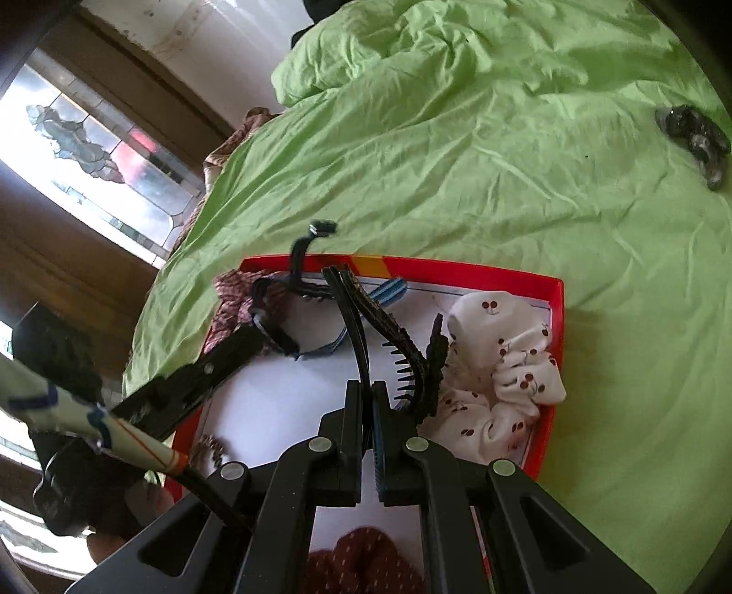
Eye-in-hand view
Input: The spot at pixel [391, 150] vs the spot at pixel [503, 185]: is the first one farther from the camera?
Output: Yes
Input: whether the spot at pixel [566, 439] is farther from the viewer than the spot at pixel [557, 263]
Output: No
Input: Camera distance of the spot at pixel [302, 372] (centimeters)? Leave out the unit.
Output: 19.9
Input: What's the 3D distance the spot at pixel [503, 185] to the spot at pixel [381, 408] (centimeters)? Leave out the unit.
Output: 19.2
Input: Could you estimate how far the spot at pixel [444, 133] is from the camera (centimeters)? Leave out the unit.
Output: 24.2
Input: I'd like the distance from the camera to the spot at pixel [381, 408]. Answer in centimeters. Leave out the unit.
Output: 9.4
